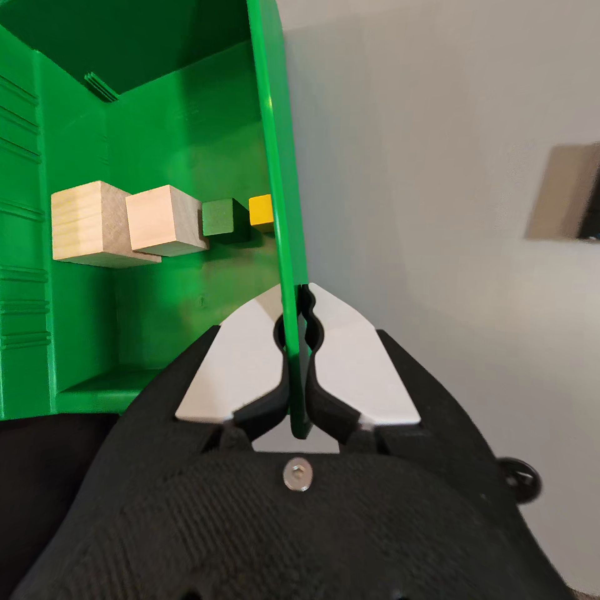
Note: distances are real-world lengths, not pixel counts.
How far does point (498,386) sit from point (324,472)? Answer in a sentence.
It's about 18.5 centimetres.
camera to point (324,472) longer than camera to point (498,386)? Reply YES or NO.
NO
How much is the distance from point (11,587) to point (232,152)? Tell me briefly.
Just about 45.2 centimetres.
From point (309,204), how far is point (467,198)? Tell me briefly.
Somewhere around 11.3 centimetres.
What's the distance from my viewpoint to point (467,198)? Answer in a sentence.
It's 17.1 centimetres away.
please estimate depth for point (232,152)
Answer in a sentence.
Point (232,152) sits about 19.6 centimetres away.
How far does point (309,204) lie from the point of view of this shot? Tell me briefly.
20.7 centimetres from the camera.
